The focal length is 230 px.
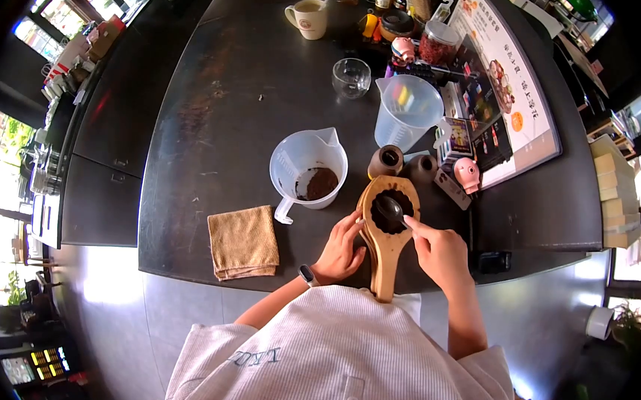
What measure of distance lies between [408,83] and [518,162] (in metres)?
0.27

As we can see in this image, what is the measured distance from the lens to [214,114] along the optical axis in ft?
1.78

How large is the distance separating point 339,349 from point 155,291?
1803 millimetres

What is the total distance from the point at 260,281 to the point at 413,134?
47.6 cm

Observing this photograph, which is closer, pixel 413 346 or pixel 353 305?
pixel 413 346

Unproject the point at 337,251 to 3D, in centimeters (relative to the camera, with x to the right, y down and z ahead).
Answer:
(3.1, 9.0, 40.0)

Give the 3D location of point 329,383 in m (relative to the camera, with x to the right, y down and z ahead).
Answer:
(0.009, 0.188, 0.181)

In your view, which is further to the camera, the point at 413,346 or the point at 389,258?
the point at 389,258

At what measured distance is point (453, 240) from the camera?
0.28 m

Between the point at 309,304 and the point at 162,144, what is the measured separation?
59.4 cm

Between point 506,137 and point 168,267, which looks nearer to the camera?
point 506,137

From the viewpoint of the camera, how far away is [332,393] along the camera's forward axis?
16.8cm

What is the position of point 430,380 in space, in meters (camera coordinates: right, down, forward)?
(0.125, 0.201, 0.177)

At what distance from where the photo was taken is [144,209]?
515mm

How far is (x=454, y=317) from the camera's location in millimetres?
268

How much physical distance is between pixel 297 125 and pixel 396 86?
256 millimetres

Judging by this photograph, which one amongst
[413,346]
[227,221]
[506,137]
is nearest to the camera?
[413,346]

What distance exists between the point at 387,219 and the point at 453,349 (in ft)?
0.86

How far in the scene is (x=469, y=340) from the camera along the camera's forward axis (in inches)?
9.98

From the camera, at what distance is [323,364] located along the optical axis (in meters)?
0.20

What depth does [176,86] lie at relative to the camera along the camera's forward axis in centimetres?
58.5

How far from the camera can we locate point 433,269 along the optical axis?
28.4cm

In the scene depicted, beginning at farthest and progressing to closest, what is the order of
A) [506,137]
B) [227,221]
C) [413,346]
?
[227,221] → [506,137] → [413,346]
